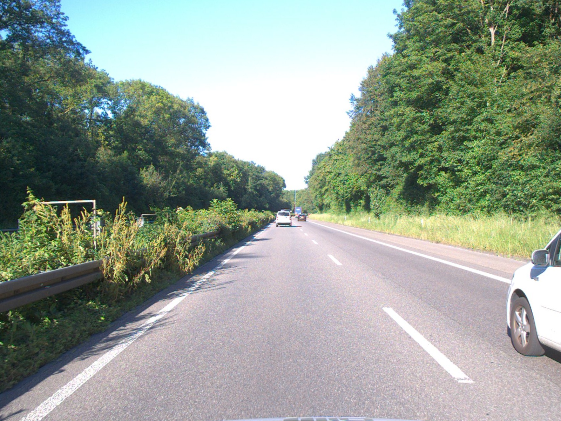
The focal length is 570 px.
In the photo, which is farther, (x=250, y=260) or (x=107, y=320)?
(x=250, y=260)

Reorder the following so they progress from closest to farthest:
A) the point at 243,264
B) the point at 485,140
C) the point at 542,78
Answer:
1. the point at 243,264
2. the point at 542,78
3. the point at 485,140

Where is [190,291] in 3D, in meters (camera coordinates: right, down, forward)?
(-1.81, 1.54, 11.43)

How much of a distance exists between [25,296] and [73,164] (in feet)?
164

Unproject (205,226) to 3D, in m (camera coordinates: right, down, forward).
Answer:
(-3.11, 0.62, 23.55)

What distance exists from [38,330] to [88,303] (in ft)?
8.77

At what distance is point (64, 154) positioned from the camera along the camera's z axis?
5406cm

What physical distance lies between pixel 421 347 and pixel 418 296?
4.44 meters

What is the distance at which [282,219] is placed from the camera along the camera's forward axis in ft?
212

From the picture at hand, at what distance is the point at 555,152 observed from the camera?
2529 centimetres

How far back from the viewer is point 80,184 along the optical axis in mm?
52416

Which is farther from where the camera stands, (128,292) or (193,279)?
(193,279)

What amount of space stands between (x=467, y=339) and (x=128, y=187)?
2661 inches

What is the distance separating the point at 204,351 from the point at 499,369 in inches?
127

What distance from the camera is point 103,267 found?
29.5 ft

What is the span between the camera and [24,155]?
44549mm

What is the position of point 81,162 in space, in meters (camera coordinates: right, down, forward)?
(-18.85, -4.28, 54.19)

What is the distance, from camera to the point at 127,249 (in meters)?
9.30

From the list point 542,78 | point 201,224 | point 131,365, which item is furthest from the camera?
point 542,78

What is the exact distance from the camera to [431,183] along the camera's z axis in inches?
1649

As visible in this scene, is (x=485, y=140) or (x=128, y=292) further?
(x=485, y=140)

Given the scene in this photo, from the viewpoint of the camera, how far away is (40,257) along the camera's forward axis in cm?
804

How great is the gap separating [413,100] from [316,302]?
34.2 metres
